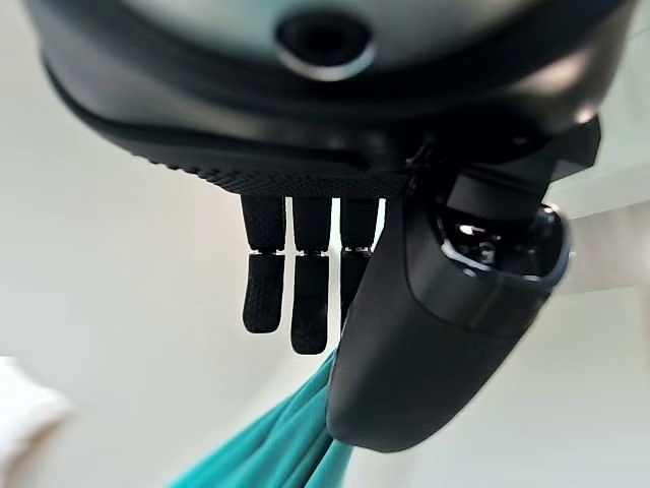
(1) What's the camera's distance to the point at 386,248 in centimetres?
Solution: 6.9 cm
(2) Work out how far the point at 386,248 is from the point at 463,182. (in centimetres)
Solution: 2.1 cm
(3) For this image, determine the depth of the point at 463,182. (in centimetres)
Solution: 5.7 cm
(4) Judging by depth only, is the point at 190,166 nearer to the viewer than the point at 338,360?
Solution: Yes
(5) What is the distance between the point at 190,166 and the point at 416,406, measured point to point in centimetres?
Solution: 7.4 cm
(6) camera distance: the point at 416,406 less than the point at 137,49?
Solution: No
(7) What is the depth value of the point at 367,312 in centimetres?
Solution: 7.3 cm
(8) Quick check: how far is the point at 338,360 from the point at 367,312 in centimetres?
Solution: 2.6 cm
